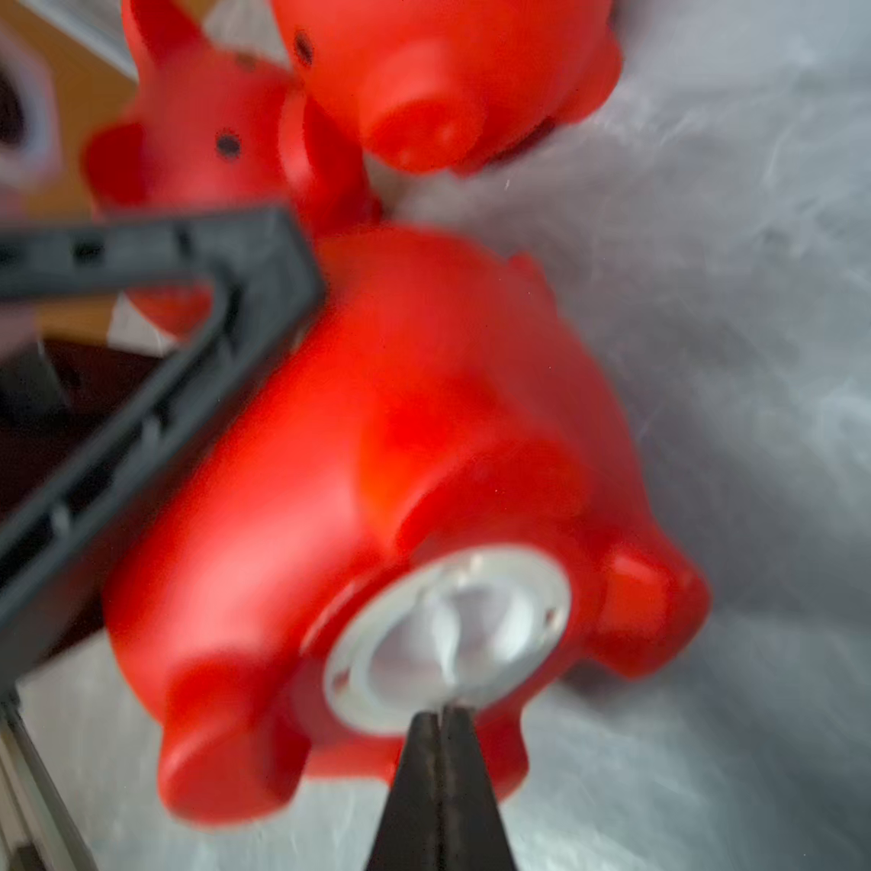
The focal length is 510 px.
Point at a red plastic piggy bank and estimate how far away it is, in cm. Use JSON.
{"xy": [440, 81], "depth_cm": 13.3}
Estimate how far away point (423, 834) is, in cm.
6.6
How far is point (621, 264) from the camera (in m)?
0.152
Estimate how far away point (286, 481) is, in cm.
7.0
